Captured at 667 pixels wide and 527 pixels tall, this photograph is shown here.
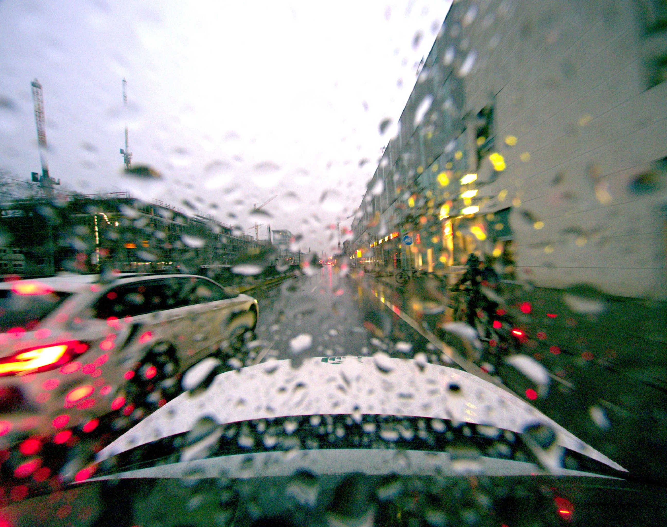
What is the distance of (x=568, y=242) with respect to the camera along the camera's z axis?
8794mm

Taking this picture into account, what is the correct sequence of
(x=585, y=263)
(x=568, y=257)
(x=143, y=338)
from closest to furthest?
(x=143, y=338) < (x=585, y=263) < (x=568, y=257)

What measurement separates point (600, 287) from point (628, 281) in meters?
0.76

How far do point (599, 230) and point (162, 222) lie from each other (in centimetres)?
8678

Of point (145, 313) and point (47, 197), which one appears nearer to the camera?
point (145, 313)

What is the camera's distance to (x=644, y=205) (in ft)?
21.6

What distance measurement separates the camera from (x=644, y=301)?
6555mm

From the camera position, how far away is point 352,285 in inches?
1674

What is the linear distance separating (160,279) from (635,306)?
1102 centimetres

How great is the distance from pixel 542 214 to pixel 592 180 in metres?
2.11

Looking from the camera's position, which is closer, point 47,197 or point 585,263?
point 585,263

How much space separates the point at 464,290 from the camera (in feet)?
13.3

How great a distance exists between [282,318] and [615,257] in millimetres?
9910

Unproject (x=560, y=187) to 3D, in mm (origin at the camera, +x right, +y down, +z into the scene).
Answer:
(7965, -2638, 8929)

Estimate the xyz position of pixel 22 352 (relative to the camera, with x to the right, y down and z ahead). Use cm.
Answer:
(-214, 61, 169)

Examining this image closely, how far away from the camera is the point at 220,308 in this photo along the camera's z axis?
4.22 metres

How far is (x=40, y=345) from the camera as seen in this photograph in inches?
70.6

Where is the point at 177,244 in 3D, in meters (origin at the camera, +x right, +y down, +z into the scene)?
(-49.65, -5.30, 77.34)

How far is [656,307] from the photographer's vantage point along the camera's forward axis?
644 centimetres

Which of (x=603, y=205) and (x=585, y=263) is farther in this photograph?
(x=585, y=263)

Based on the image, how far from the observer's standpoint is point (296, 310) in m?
8.36

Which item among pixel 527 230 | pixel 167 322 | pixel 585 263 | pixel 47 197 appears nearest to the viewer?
pixel 167 322

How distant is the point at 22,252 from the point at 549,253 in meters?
80.2
